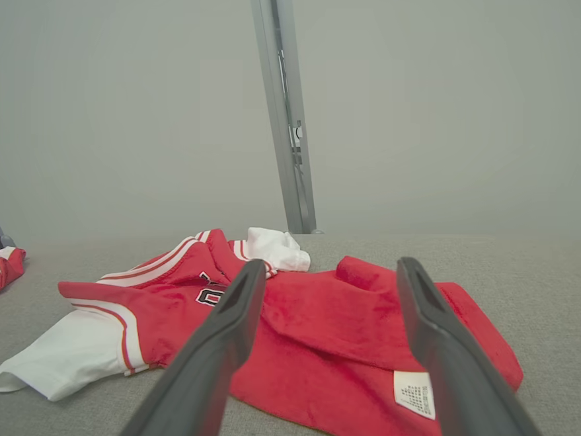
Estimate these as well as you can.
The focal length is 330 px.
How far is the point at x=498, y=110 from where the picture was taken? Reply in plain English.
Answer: About 592 mm from the camera.
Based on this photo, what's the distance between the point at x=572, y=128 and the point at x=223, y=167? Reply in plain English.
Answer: ~728 mm
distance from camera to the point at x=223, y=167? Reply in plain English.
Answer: 809 mm.
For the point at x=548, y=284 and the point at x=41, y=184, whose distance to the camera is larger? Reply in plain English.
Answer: It would be the point at x=41, y=184.
